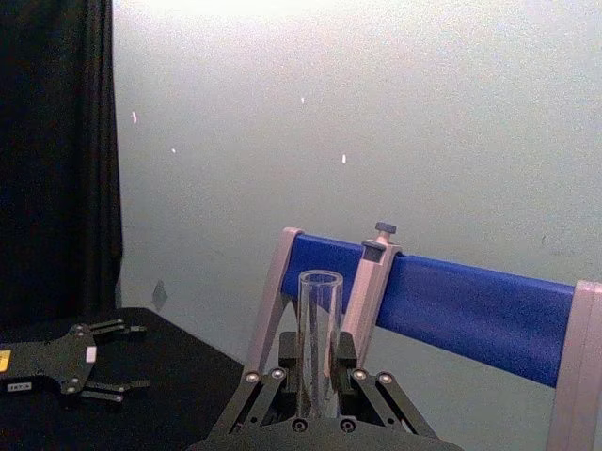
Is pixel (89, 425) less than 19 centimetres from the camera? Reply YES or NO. NO
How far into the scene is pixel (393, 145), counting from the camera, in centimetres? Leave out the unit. 44.7
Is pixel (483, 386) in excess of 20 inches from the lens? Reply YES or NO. NO
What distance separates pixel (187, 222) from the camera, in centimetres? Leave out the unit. 75.6
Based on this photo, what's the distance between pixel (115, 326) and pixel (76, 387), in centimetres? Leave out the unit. 8.8
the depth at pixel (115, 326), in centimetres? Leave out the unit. 41.8
